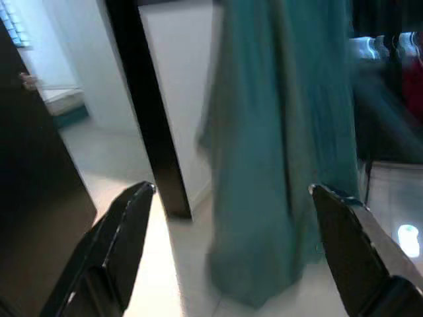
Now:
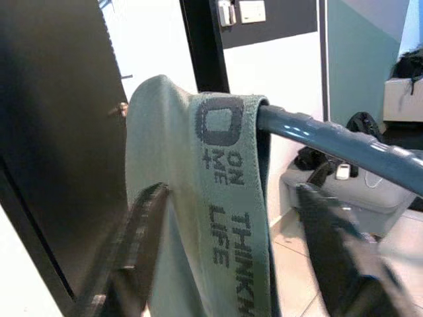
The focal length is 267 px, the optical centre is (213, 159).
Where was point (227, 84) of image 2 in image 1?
[149, 48]
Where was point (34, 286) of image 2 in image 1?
out of view
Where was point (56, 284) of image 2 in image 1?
out of view
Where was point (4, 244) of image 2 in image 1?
out of view
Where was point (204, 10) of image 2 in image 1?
out of view
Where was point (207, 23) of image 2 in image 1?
out of view
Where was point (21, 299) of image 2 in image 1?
out of view
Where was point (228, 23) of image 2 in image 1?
out of view
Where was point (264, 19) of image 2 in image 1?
out of view
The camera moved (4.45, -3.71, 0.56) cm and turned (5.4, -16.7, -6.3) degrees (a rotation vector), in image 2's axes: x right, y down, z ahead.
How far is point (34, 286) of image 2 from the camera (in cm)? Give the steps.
In image 1: out of view, so can't triangulate
Depth ≈ 74.2 cm
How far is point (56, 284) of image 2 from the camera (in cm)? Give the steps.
In image 1: out of view, so can't triangulate
Depth ≈ 81.4 cm
